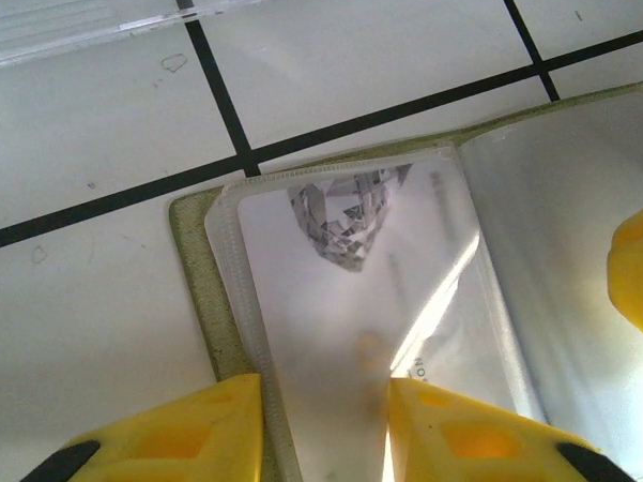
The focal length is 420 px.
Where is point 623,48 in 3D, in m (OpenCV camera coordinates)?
(0.104, -0.066, 0.145)

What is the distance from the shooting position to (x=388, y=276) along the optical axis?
3.94 inches

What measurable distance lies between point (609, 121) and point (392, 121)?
75 mm

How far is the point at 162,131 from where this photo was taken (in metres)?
0.104

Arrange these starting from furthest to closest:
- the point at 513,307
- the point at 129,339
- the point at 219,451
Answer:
the point at 513,307 → the point at 129,339 → the point at 219,451

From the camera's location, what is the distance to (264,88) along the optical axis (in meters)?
0.112

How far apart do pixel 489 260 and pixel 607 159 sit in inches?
2.26

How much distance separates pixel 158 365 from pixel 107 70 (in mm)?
72

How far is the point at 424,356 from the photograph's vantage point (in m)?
0.103

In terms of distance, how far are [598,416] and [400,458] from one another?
7.0cm

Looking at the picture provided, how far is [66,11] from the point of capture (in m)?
0.103

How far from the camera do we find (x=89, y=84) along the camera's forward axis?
0.333 ft

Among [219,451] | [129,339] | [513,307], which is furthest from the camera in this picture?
[513,307]

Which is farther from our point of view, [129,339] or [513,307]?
[513,307]

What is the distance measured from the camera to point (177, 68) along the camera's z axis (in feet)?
0.352

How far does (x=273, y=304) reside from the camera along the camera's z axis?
0.095m

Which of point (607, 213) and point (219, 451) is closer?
point (219, 451)

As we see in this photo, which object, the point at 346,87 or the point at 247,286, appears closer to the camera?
the point at 247,286

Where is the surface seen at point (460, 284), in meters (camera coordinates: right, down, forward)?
(0.036, 0.011, 0.109)

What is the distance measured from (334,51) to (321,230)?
0.179 feet

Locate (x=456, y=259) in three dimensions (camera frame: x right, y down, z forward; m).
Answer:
(0.034, 0.005, 0.106)

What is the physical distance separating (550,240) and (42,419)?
0.134 m

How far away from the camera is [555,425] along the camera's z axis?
0.368 feet
